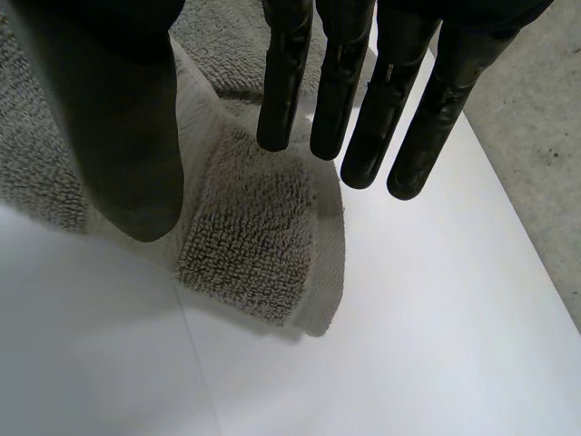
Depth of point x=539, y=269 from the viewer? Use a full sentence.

The picture puts point x=539, y=269 at a depth of 50.0 centimeters.

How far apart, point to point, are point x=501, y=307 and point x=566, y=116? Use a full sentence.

Measured point to point, point x=501, y=307 and point x=566, y=116 are 29.1 centimeters apart.

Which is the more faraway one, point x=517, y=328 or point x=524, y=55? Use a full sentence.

In terms of distance to the camera, between point x=517, y=328 and point x=524, y=55 the larger belongs to point x=524, y=55.

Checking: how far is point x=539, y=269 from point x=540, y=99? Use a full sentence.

Point x=539, y=269 and point x=540, y=99 sit about 23.9 centimeters from each other.

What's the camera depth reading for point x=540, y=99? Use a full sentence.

Point x=540, y=99 appears at a camera distance of 49.8 centimeters.

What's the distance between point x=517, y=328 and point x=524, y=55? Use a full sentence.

Taking depth into account, point x=517, y=328 and point x=524, y=55 are 38.0 centimeters apart.

